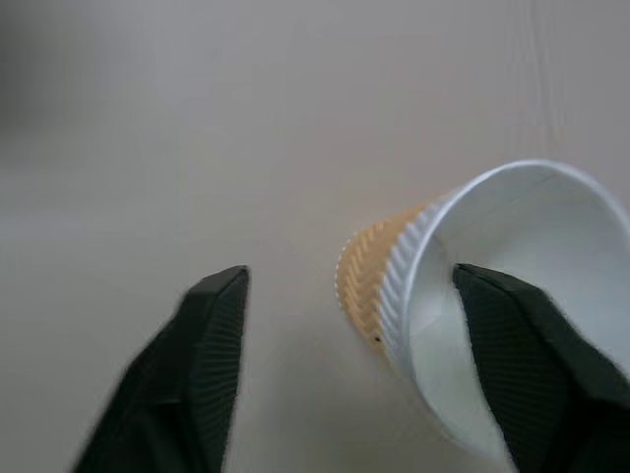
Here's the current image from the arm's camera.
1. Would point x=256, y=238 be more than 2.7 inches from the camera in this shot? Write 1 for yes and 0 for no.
1
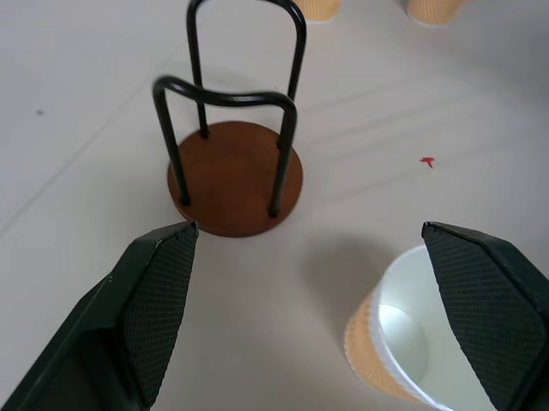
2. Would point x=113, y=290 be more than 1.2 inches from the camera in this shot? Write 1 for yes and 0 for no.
1
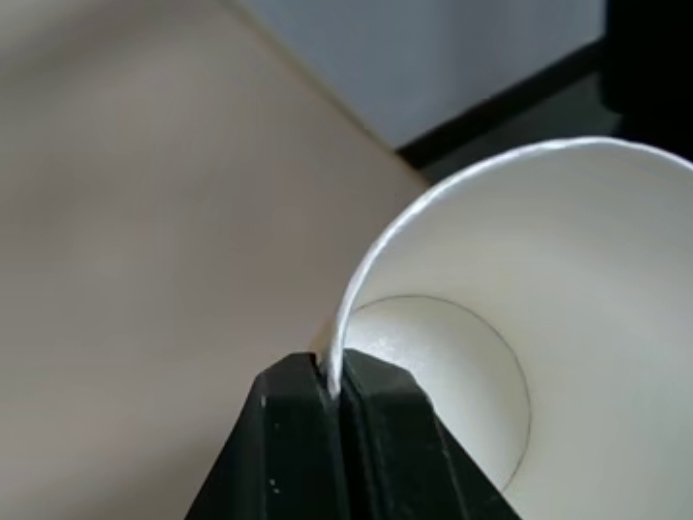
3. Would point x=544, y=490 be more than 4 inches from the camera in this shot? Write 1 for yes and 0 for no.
1
